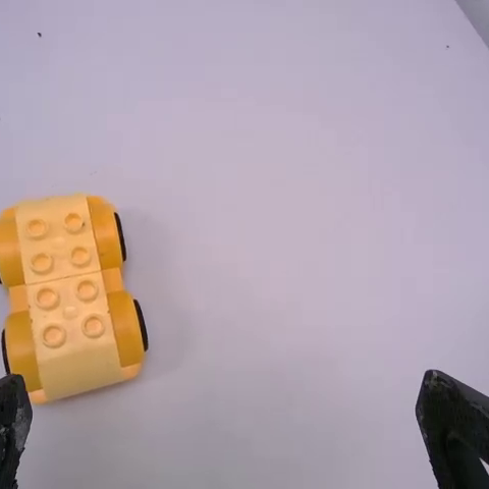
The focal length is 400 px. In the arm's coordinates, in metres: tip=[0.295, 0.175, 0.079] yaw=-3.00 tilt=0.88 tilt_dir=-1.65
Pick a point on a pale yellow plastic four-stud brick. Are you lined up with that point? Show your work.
Pale yellow plastic four-stud brick: pixel (74, 331)
Spot straight below the gripper: (165, 407)
Offset right in the picture ≈ -0.043 m
Offset up in the picture ≈ 0.028 m
Picture right, in the arm's axes = (cos(yaw), sin(yaw)) = (cos(-3.00), sin(-3.00)) = (-0.990, -0.141)
Picture up, in the arm's axes = (-sin(yaw), cos(yaw)) = (0.141, -0.990)
Move = offset right × picture right + offset up × picture up = -0.043 × (-0.990, -0.141) + 0.028 × (0.141, -0.990) = (0.047, -0.022) m
Goal = tip + move = (0.295, 0.175) + (0.047, -0.022) = (0.342, 0.153) m
Distance to move = √(0.047² + (-0.022)²) = 0.052 m
Lined up (within 0.02 m)? 0.052 ≥ 0.02, so no
